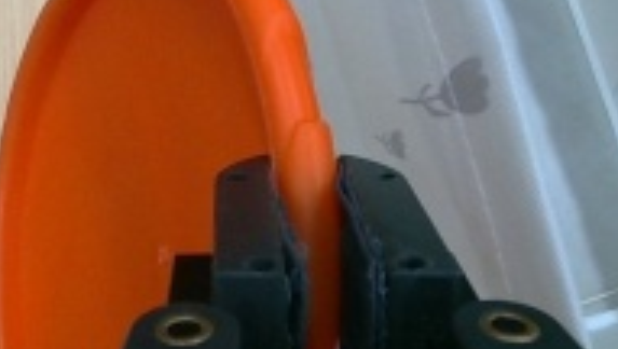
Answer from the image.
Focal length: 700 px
(1) From the camera's point of view, which is nearer: the spot at (x=490, y=227) or the spot at (x=551, y=59)?
Solution: the spot at (x=490, y=227)
(2) From the camera's point of view, which is nearer: the spot at (x=380, y=66) or the spot at (x=532, y=111)?
Solution: the spot at (x=380, y=66)
(3) From the camera's point of view, which is nearer: the spot at (x=428, y=59) or the spot at (x=609, y=117)?
Solution: the spot at (x=428, y=59)
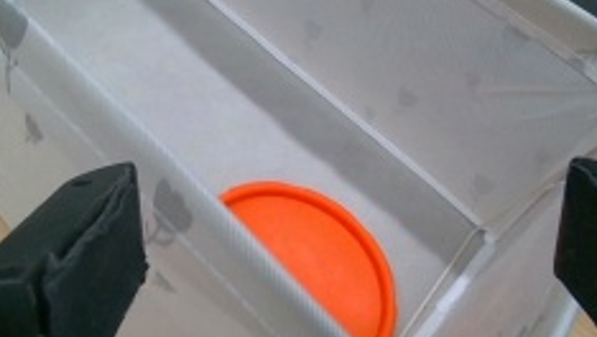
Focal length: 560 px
(4) From the camera's point of view, which is nearer: the spot at (x=542, y=59) or the spot at (x=302, y=146)?
Solution: the spot at (x=542, y=59)
(5) From the camera's point of view, which is nearer: the spot at (x=544, y=333) or the spot at (x=580, y=126)?
Solution: the spot at (x=544, y=333)
(6) From the camera's point of view, which is nearer: the spot at (x=77, y=128) or the spot at (x=447, y=123)?
Solution: the spot at (x=77, y=128)
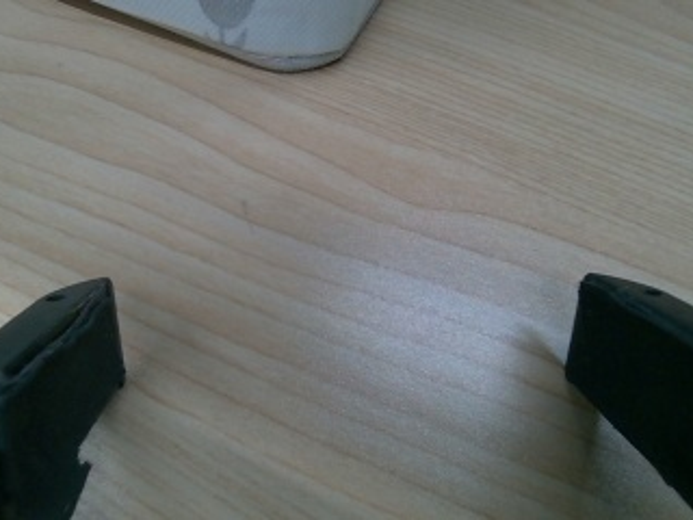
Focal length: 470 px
(7) From the camera's point of view, which is nearer: the spot at (x=585, y=35) or the spot at (x=53, y=200)?
Solution: the spot at (x=53, y=200)
